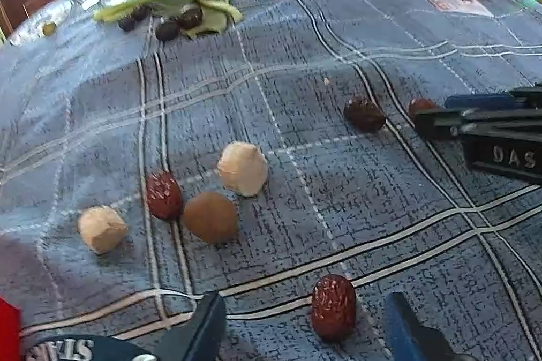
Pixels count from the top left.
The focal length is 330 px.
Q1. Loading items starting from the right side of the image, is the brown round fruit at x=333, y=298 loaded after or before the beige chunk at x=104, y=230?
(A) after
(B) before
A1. (B) before

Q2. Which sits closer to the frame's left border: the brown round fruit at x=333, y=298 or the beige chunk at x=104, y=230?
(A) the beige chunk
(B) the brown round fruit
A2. (A) the beige chunk

